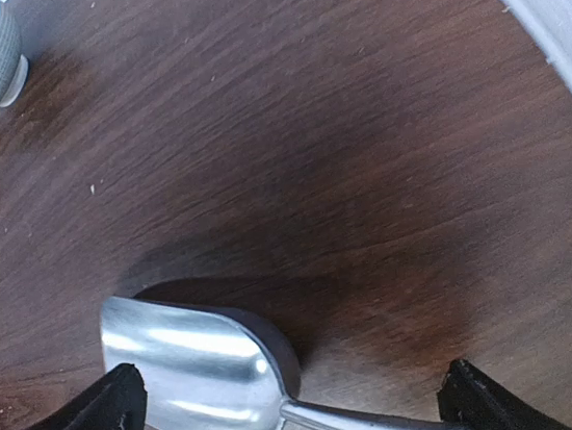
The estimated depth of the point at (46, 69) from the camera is 22 cm.
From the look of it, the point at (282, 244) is 15 cm from the camera.
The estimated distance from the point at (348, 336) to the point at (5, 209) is 26 cm.
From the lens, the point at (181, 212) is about 17 cm away.
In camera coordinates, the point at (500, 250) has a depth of 13 cm.
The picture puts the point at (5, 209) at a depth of 21 cm.
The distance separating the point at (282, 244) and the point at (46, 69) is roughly 24 cm.
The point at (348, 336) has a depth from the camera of 14 cm.
